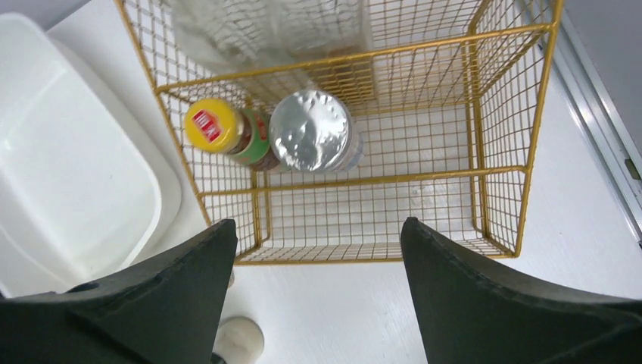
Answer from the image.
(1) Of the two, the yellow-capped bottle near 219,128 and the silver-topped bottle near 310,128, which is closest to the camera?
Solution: The yellow-capped bottle sits closer.
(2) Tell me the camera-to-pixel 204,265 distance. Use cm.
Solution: About 10.7 centimetres from the camera.
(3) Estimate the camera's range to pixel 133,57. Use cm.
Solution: I'd say 46.2 centimetres.
